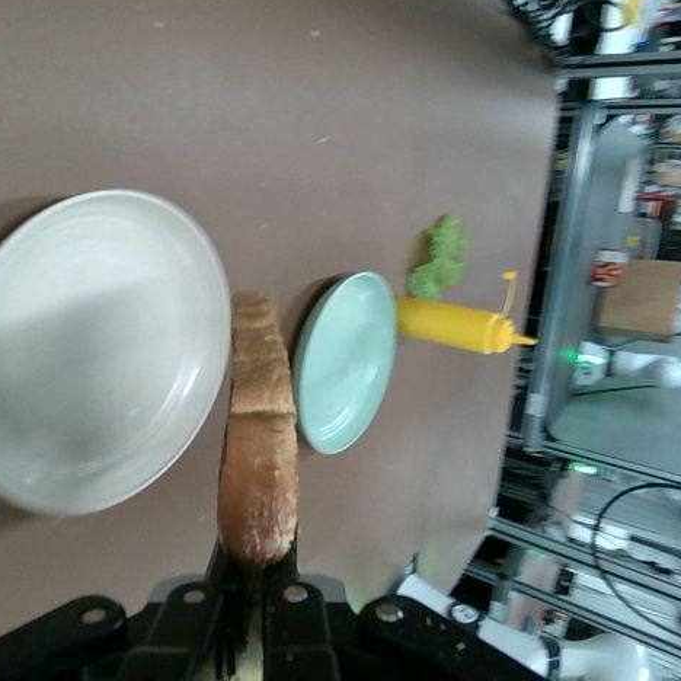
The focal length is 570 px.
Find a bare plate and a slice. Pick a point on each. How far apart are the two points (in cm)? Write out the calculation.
Bare plate: pixel (85, 348), depth: about 35.6 cm
Slice: pixel (258, 432), depth: about 14.4 cm
Difference across the image: about 12.4 cm
Depth difference = 35.6 - 14.4 = 21.2 cm
Total distance = sqrt(difference across the image^2 + depth difference^2) = sqrt(12.4^2 + 21.2^2) = 24.6 cm
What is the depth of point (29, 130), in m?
0.308
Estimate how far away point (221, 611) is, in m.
0.116
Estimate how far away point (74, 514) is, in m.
0.354
